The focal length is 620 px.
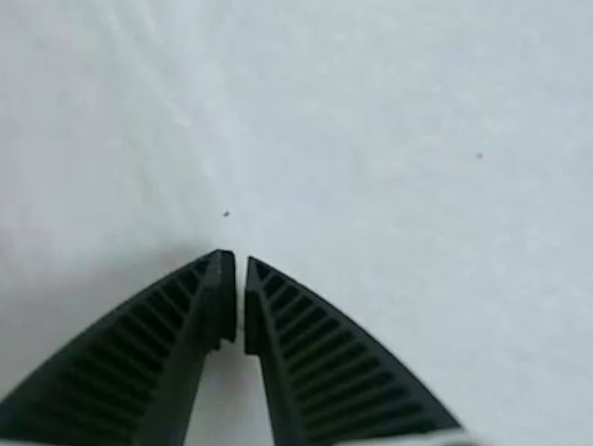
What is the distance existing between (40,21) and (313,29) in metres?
0.06

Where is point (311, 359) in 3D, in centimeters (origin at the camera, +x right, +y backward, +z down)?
(0.2, -9.9, 2.1)

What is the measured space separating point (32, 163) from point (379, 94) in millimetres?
77

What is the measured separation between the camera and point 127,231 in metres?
0.13

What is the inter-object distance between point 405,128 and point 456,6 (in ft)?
0.10

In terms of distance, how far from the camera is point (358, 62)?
0.453 ft

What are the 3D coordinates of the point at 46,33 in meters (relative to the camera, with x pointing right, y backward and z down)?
(-0.054, -0.129, -0.041)

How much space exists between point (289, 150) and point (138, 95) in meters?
0.04

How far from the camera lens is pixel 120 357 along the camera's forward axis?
94mm

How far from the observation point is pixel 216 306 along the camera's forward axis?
4.71 inches

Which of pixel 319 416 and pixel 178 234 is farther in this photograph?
pixel 178 234

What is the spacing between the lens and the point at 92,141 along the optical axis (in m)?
0.13

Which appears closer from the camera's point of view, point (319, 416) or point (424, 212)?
point (319, 416)

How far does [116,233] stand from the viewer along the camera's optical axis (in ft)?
0.43

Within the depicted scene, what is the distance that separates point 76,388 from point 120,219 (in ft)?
0.16

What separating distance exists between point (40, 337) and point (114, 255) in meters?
0.02

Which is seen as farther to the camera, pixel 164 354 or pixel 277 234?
pixel 277 234

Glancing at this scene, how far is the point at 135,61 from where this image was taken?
132mm

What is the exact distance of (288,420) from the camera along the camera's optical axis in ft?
0.29

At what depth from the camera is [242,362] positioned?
0.435 feet

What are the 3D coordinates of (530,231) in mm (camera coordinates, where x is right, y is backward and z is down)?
(52, -142, 2)
